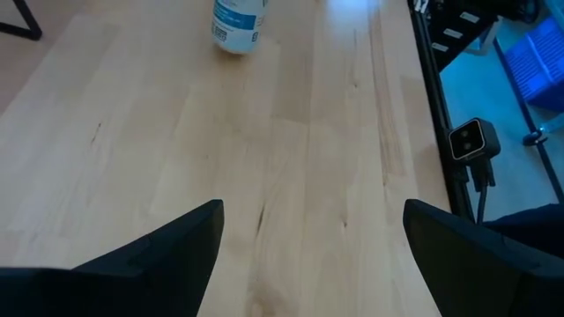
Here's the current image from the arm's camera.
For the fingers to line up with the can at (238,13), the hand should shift 5.9cm left.
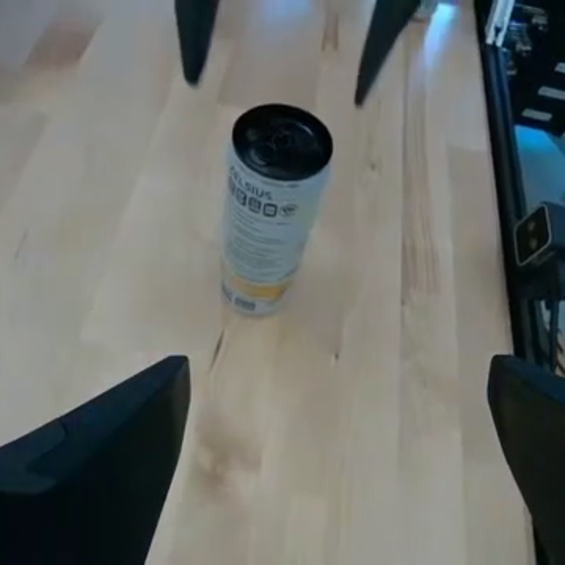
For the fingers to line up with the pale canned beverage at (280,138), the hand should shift 1.5cm left.
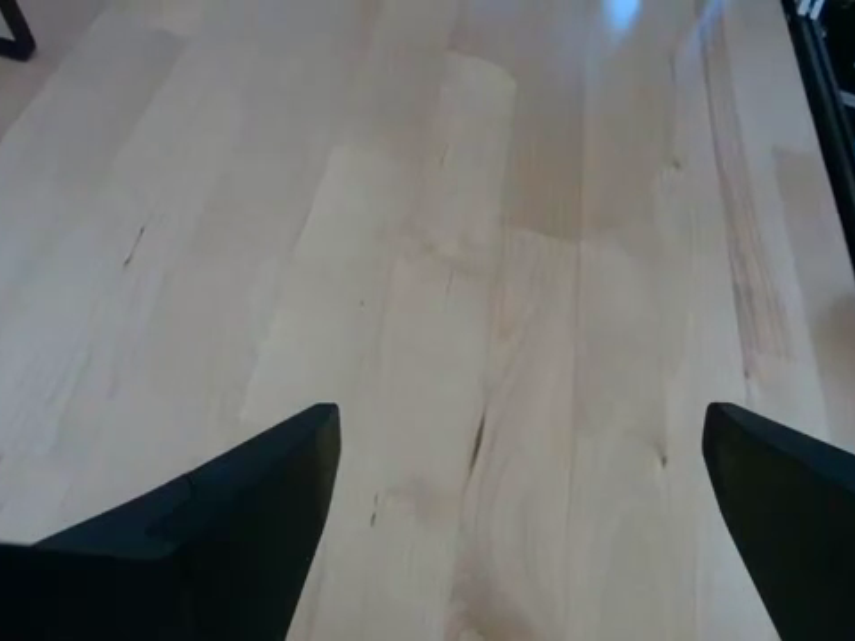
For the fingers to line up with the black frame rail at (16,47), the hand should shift 23.3cm left.
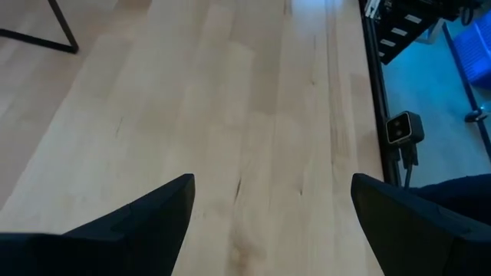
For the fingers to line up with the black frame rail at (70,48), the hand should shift 25.6cm left.
